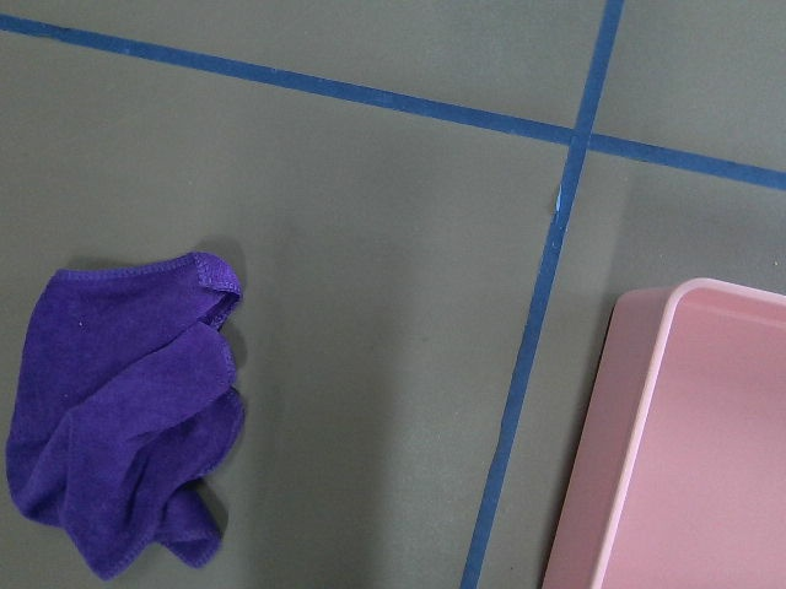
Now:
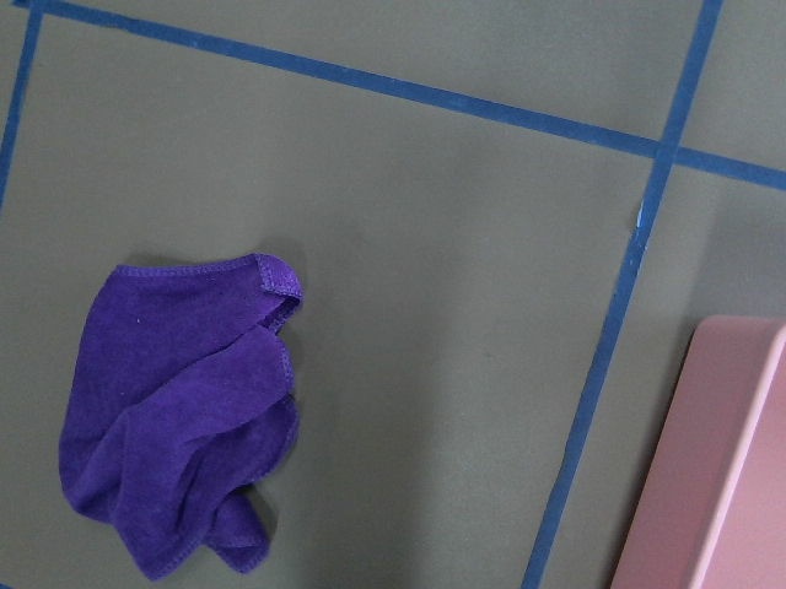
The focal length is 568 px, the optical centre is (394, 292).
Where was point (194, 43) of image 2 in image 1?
[125, 49]
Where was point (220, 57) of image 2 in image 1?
[151, 62]
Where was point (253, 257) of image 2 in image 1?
[191, 255]
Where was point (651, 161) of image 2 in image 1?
[567, 148]
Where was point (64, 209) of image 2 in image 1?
[2, 217]
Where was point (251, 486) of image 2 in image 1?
[200, 480]
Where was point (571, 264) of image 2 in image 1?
[498, 249]
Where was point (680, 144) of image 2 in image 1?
[593, 130]
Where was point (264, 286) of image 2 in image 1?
[202, 283]
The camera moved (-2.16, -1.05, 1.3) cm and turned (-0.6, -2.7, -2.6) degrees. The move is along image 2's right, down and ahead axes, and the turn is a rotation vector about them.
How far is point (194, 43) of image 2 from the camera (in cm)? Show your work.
Same point in image 1: (125, 49)
Lens distortion: small
Without the rotation = (125, 49) rotated by (0.6, 2.7, 2.6) degrees = (167, 36)
Disparity in x = 167 - 194 = -27 px
Pixels from centre = 167 - 394 = -227 px
Depth = (focal length × move right - pixels from centre × move ahead) / disparity = (568 × (-2.16) - (-227) × 1.3) / (-27) = (-1226.88 - (-295.1)) / (-27) = -931.78 / (-27) = 34.5 cm
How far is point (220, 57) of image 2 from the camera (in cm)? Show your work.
Same point in image 1: (151, 62)
Lens distortion: small
Without the rotation = (151, 62) rotated by (0.6, 2.7, 2.6) degrees = (192, 49)
Disparity in x = 192 - 220 = -28 px
Pixels from centre = 192 - 394 = -202 px
Depth = (focal length × move right - pixels from centre × move ahead) / disparity = (568 × (-2.16) - (-202) × 1.3) / (-28) = (-1226.88 - (-262.6)) / (-28) = -964.28 / (-28) = 34.4 cm
